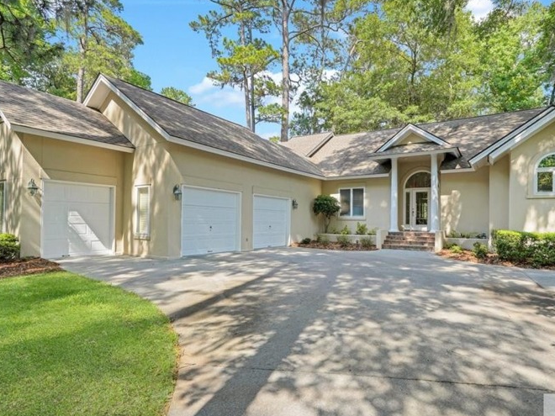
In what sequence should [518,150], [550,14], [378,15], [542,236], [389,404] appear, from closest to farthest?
[389,404] < [542,236] < [518,150] < [550,14] < [378,15]

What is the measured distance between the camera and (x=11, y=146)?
1124cm

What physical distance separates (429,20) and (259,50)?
709 inches

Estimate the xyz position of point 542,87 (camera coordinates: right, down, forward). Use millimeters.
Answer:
(19255, -8738, 23169)

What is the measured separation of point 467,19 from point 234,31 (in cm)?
1821

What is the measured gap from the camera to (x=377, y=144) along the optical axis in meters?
18.9

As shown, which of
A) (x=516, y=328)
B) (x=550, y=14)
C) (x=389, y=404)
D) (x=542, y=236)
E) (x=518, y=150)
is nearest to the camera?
(x=389, y=404)

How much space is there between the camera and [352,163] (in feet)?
58.6

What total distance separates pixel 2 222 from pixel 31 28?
23.4ft

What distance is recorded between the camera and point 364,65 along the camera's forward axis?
93.9 feet

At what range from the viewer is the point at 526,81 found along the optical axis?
72.7 ft

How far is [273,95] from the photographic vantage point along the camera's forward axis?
2866 centimetres

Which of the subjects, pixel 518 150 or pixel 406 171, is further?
pixel 406 171

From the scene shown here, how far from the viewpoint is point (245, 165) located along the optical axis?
13.6 meters

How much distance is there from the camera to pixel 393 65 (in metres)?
25.5

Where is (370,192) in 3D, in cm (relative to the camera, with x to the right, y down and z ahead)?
(460, -80, 1640)

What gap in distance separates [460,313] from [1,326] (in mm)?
6441

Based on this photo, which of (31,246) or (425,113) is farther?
(425,113)

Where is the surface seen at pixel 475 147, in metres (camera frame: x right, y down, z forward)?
(8.91, -2.73, 14.61)

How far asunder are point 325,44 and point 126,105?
23177 millimetres

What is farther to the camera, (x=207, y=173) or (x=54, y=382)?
(x=207, y=173)

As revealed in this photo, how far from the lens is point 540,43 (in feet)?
54.1

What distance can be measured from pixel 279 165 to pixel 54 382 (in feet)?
39.7
